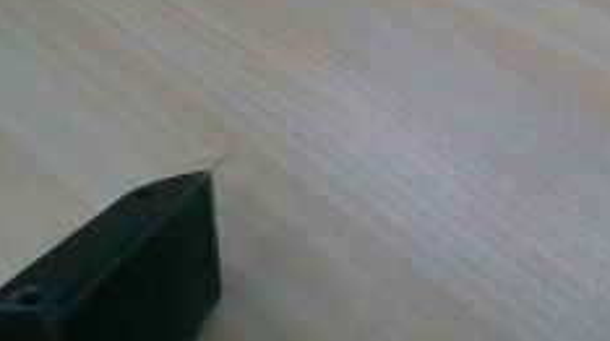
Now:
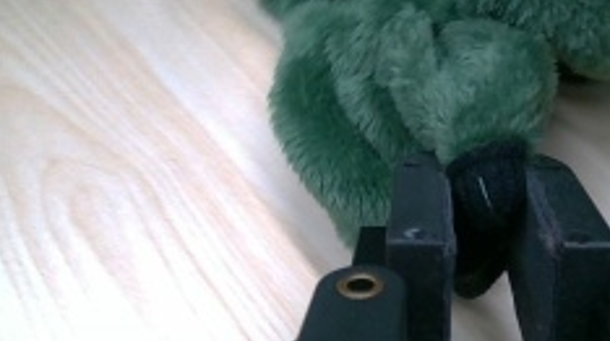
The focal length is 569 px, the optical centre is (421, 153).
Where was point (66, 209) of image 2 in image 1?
out of view
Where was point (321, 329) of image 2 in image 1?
on the gripper
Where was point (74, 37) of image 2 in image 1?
out of view
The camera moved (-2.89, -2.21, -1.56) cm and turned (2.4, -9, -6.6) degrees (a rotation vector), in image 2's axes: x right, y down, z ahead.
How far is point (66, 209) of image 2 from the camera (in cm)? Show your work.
Same point in image 1: out of view, so can't triangulate
Estimated depth ≈ 14.6 cm
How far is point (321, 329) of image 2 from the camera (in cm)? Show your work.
Same point in image 1: it moves with the camera, so can't triangulate
Estimated depth ≈ 5.9 cm
